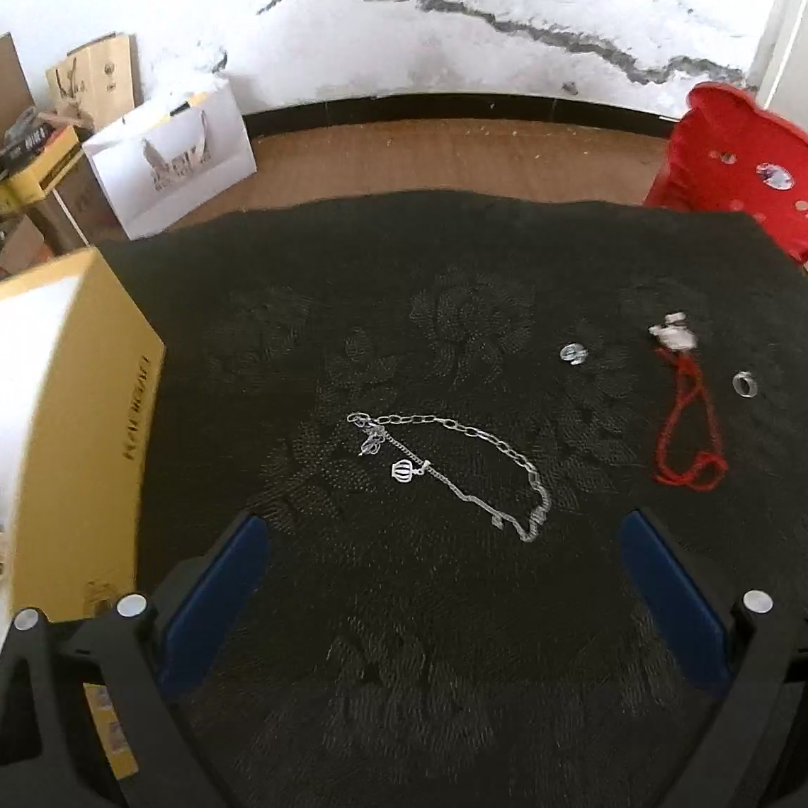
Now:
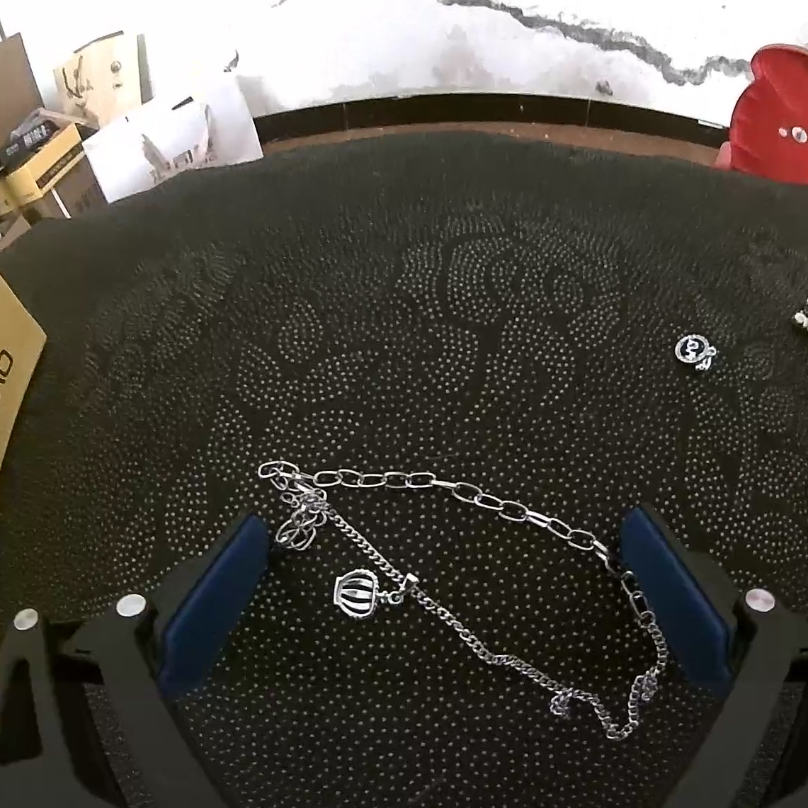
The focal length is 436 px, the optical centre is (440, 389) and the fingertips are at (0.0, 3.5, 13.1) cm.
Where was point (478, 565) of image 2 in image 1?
[457, 456]
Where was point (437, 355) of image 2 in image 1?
[434, 358]
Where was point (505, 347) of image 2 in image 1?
[468, 353]
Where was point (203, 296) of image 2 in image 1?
[291, 322]
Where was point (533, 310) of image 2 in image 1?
[482, 332]
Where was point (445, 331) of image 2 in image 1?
[437, 345]
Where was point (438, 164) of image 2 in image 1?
[429, 234]
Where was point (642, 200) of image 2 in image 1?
[558, 252]
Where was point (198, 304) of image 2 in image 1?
[289, 327]
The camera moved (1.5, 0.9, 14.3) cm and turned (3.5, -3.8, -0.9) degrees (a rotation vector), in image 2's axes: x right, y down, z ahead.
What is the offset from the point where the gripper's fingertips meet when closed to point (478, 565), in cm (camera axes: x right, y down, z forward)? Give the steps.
In image 1: (457, 456)
Lens distortion: too large to triangulate
Depth by eye ≈ 10.8 cm
Right of the camera ≈ 1.0 cm
Down from the camera ≈ 4.6 cm
Offset = (right, down, depth) − fingertips = (1.0, 4.6, 10.8) − (0.0, 3.5, 13.1) = (1.0, 1.1, -2.3) cm
Between the fingers? yes
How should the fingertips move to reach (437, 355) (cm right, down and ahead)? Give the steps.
In image 1: (434, 358)
Lens distortion: small
With the camera's turn undone = (434, 358) rotated by (-3.5, 3.8, 0.9) degrees = (463, 385)
Parallax in y = 385 − 355 = 30 px
Pixels from centre = 385 − 389 = -4 px
Depth = (focal length × move down − pixels from centre × move ahead) / parallax = (436 × 0.9 − (-4) × 14.3) / 30 = (392.4 − (-57.2)) / 30 = 449.6 / 30 = 15.0 cm
Right of the camera = (x − centre x) × depth / focal length = (437 − 440) × 15.0 / 436 = -0.1 cm
Down from the camera = (y − centre y) × depth / focal length = (355 − 389) × 15.0 / 436 = -1.2 cm
Offset = (right, down, depth) − fingertips = (-0.1, -1.2, 15.0) − (0.0, 3.5, 13.1) = (-0.1, -4.7, 1.9) cm
Between the fingers? no
